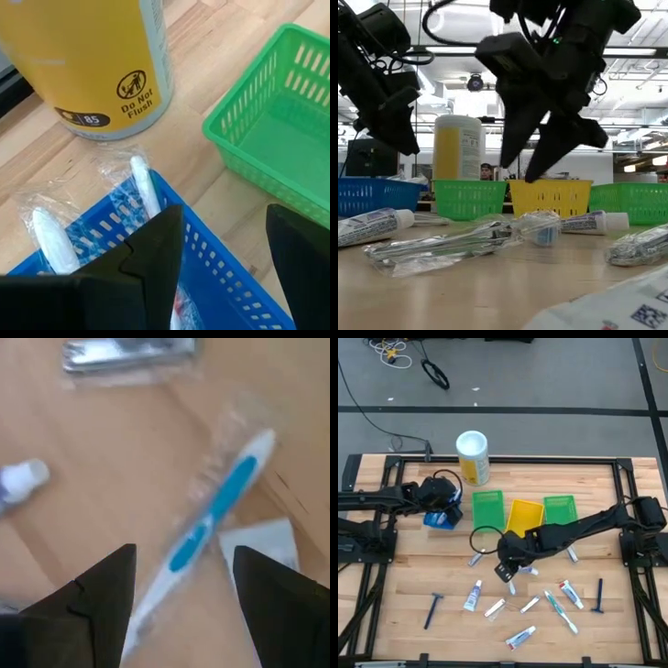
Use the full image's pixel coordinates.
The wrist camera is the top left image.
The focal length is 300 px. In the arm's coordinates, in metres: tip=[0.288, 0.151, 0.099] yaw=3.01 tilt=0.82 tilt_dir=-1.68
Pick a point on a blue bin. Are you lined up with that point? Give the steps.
Blue bin: at (218, 281)
Going straight down, the gripper lands at: (221, 247)
Error right in the picture ≈ -0.001 m
Error up in the picture ≈ -0.012 m
Picture right, in the arm's axes = (cos(yaw), sin(yaw)) = (cos(3.01), sin(3.01)) = (-0.991, 0.131)
Picture up, in the arm's axes = (-sin(yaw), cos(yaw)) = (-0.131, -0.991)
Move = error right × picture right + error up × picture up = -0.001 × (-0.991, 0.131) + (-0.012) × (-0.131, -0.991) = (0.003, 0.012) m
New position = tip + move = (0.288, 0.151) + (0.003, 0.012) = (0.291, 0.163) m
Distance to move = √(0.003² + 0.012²) = 0.012 m
Lined up (within 0.02 m)? 0.012 < 0.02, so yes
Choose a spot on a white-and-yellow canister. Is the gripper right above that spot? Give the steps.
White-and-yellow canister: at (102, 63)
Going straight down, the gripper lands at: (221, 247)
Error right in the picture ≈ -0.065 m
Error up in the picture ≈ 0.096 m
Picture right, in the arm's axes = (cos(yaw), sin(yaw)) = (cos(3.01), sin(3.01)) = (-0.991, 0.131)
Picture up, in the arm's axes = (-sin(yaw), cos(yaw)) = (-0.131, -0.991)
Move = error right × picture right + error up × picture up = -0.065 × (-0.991, 0.131) + 0.096 × (-0.131, -0.991) = (0.052, -0.104) m
New position = tip + move = (0.288, 0.151) + (0.052, -0.104) = (0.340, 0.047) m
Distance to move = √(0.052² + (-0.104)²) = 0.116 m
Lined up (within 0.02 m)? 0.116 ≥ 0.02, so no
